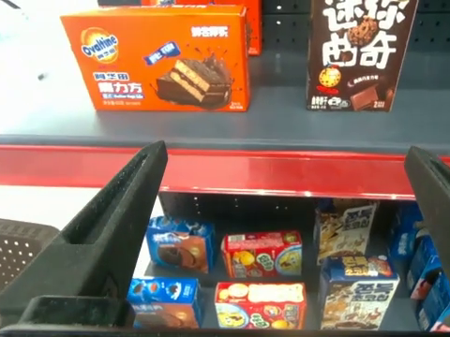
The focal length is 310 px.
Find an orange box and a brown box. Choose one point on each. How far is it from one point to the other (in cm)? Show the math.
Orange box: at (160, 55), depth ≈ 30.1 cm
Brown box: at (360, 28), depth ≈ 28.1 cm
Offset in the image plane ≈ 19.1 cm
Depth offset = 30.1 - 28.1 = 2.0 cm
Distance = √(offset in the image plane² + depth offset²) = √(19.1² + 2.0²) = 19.2 cm
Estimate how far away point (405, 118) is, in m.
0.324
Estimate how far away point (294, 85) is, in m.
0.394
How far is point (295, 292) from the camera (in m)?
0.523
